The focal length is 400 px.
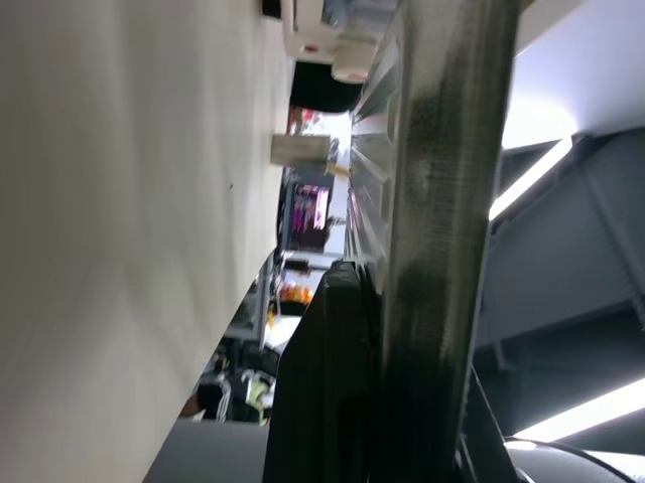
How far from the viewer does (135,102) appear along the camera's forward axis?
3.58 inches

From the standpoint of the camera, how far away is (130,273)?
100mm

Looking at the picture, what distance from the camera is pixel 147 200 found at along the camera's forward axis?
0.340 feet
